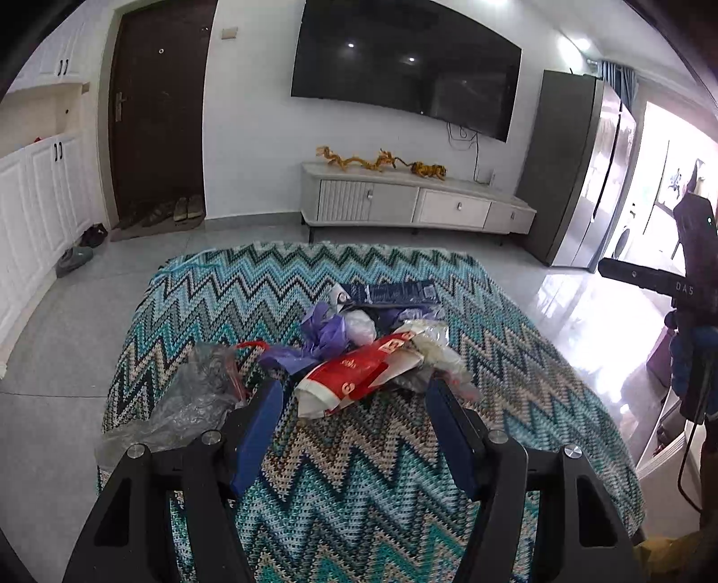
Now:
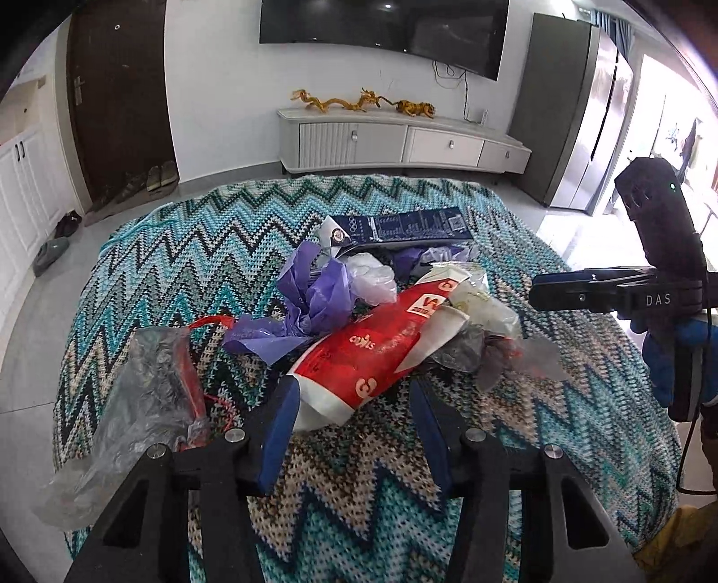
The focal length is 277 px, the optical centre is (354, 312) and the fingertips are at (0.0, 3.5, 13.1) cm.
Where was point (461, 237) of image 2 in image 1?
[432, 302]
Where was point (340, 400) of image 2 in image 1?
[333, 393]
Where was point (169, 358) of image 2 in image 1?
[219, 364]
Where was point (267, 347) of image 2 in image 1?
[290, 363]
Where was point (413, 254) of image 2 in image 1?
[394, 313]
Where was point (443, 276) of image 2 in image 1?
[407, 329]
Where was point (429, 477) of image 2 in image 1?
[387, 458]
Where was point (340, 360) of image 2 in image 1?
[334, 371]
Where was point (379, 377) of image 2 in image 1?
[356, 384]
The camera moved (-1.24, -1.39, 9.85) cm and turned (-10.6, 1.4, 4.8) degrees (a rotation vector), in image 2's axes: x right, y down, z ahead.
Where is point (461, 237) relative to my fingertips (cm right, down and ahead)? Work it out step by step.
Match in image 1: (432, 302)
Lens distortion: too large to triangulate
Estimated depth ≈ 22.5 cm
Right of the camera ≈ 9.5 cm
Down from the camera ≈ -6.7 cm
Offset = (right, down, depth) - fingertips = (9.5, -6.7, 22.5) - (0.0, 3.5, 13.1) = (9.5, -10.2, 9.4) cm
Between the fingers? no
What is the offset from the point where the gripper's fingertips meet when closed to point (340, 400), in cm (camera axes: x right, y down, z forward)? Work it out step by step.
Match in image 1: (333, 393)
Lens distortion: small
Corrected for the turn = (333, 393) rotated by (10.6, -1.4, -4.8) degrees = (332, 341)
Shift in y = 341 - 400 = -59 px
Pixels from centre = 341 - 312 = 29 px
Depth = (focal length × move down - pixels from centre × move ahead) / shift = (277 × (-1.39) - 29 × 9.85) / (-59) = (-385.03 - 285.65) / (-59) = -670.68 / (-59) = 11.4 cm
Right of the camera = (x - centre x) × depth / focal length = (340 - 354) × 11.4 / 277 = -0.6 cm
Down from the camera = (y - centre y) × depth / focal length = (400 - 312) × 11.4 / 277 = 3.6 cm
Offset = (right, down, depth) - fingertips = (-0.6, 3.6, 11.4) - (0.0, 3.5, 13.1) = (-0.6, 0.1, -1.7) cm
Between the fingers? yes
